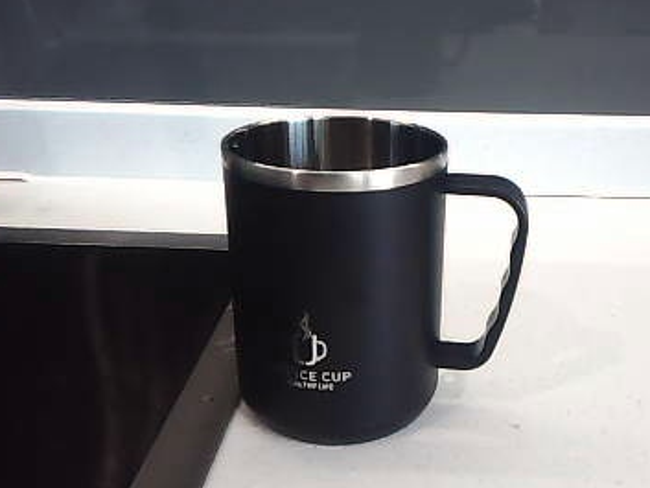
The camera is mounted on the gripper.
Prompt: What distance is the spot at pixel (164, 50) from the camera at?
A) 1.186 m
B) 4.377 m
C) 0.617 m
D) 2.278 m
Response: C

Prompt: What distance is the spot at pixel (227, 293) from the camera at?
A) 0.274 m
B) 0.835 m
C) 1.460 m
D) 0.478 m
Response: D

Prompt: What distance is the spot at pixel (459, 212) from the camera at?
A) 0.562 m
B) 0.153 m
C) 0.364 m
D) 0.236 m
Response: A

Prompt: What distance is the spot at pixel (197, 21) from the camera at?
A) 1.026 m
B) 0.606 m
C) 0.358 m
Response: B

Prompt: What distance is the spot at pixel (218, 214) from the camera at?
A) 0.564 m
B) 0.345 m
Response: A

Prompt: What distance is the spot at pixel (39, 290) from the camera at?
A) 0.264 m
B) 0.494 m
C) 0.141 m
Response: B

